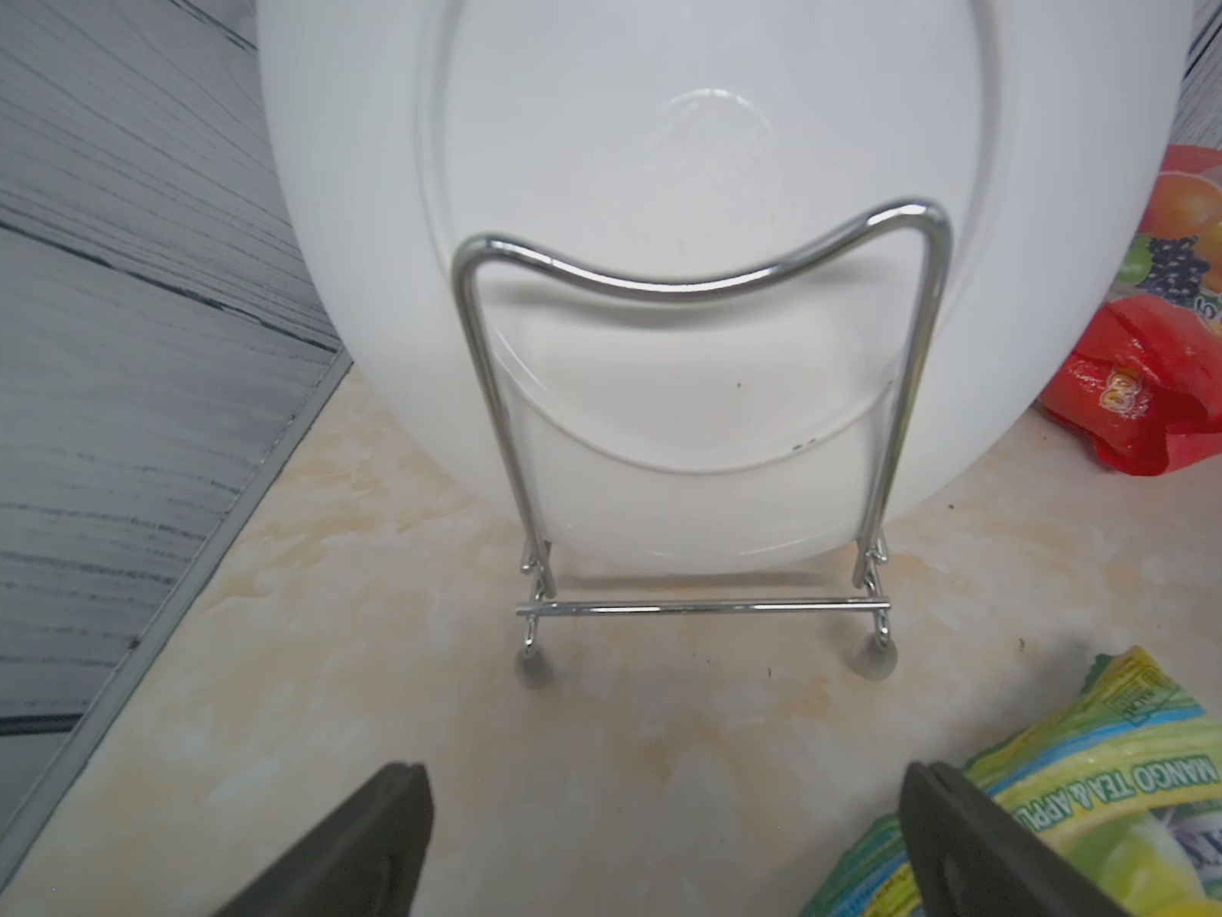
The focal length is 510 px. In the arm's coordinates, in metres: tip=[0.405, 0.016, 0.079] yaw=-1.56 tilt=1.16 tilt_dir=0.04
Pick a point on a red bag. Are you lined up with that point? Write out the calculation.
Red bag: pixel (1220, 348)
Going straight down, the gripper lands at: (661, 829)
Offset right in the picture ~ 0.195 m
Offset up in the picture ~ 0.123 m
Picture right, in the arm's axes = (cos(yaw), sin(yaw)) = (cos(-1.56), sin(-1.56)) = (0.011, -1.000)
Picture up, in the arm's axes = (-sin(yaw), cos(yaw)) = (1.000, 0.011)
Move = offset right * picture right + offset up * picture up = 0.195 * (0.011, -1.000) + 0.123 * (1.000, 0.011) = (0.125, -0.194) m
New position = tip + move = (0.405, 0.016) + (0.125, -0.194) = (0.530, -0.178) m
Length of the move = sqrt(0.125**2 + (-0.194)**2) = 0.231 m
Lined up (within 0.02 m)? 0.231 >= 0.02, so no
